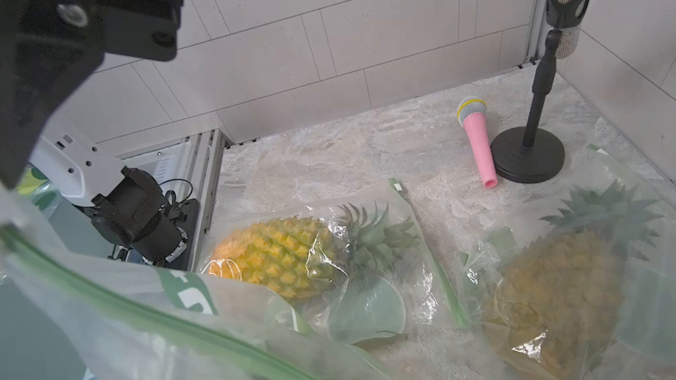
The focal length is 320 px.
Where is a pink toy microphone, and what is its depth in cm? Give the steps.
Location: (471, 108)
Endpoints: (469, 96), (482, 183)
Span in pixels = sqrt((482 - 469)**2 + (183 - 96)**2) = 88 px
Real span ~ 15.6 cm
Depth = focal length * real span / span in pixels = 320 * 15.6 / 88 = 56.7 cm
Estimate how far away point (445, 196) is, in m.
0.52
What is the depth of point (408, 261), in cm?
46.1
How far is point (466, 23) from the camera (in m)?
0.68
